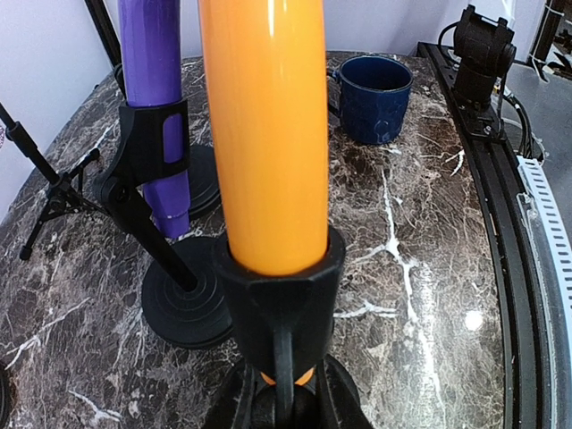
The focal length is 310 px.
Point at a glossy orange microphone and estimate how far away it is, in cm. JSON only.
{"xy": [263, 45], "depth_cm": 6.1}
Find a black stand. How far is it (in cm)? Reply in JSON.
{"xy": [66, 200], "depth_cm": 31.3}
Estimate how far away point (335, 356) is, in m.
0.24
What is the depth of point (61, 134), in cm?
48.2
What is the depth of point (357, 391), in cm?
21.5
